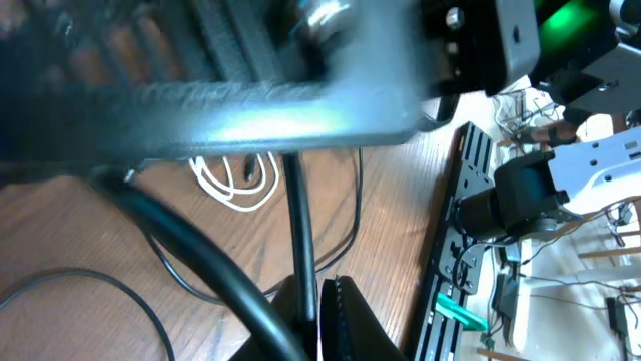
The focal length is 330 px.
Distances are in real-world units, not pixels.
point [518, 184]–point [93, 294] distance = 440 millimeters
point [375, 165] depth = 464 millimeters
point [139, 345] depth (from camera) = 268 millimeters
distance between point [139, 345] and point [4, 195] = 167 millimeters
